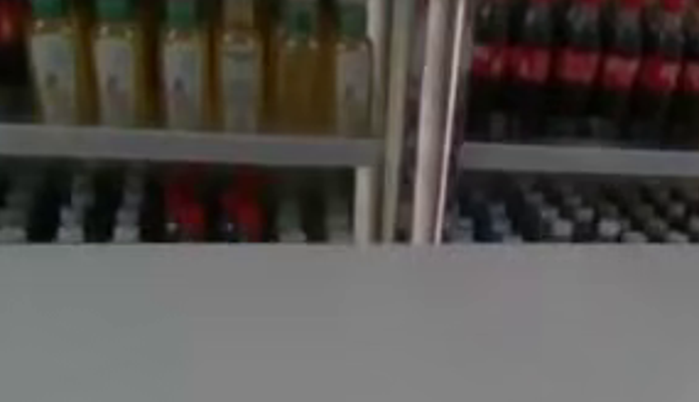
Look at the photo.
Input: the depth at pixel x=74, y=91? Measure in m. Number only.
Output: 1.094
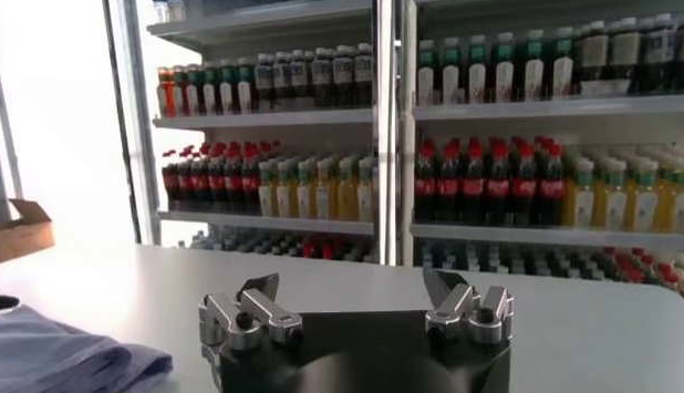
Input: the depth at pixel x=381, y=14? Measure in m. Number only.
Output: 0.965
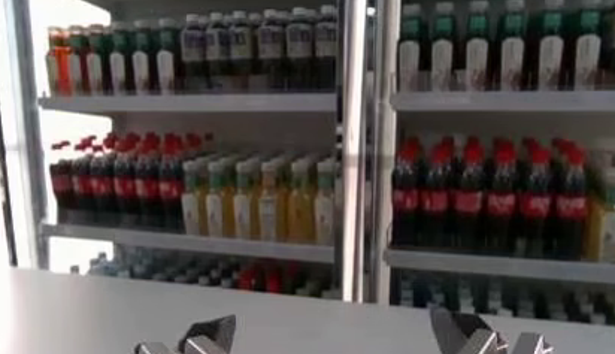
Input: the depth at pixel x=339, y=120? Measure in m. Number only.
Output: 1.053
